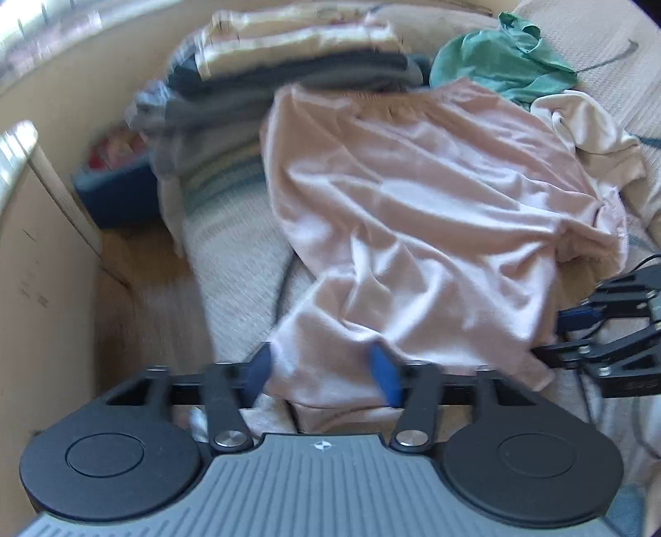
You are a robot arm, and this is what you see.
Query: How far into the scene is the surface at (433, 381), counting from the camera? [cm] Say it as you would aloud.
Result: Nine centimetres
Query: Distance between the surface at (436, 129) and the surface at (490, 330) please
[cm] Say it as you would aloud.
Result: Twenty centimetres
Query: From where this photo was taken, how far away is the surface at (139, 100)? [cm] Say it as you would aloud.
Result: Twenty-six centimetres
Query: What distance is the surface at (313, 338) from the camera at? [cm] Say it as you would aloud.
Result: Sixteen centimetres
